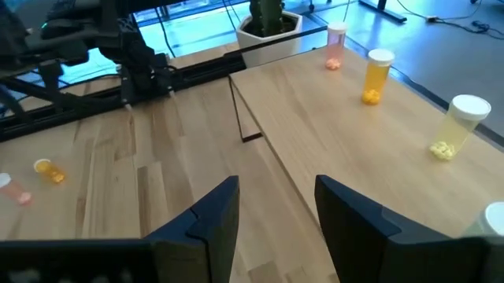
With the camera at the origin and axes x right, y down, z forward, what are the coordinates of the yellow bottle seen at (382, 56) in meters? (0.137, -0.093, 0.277)
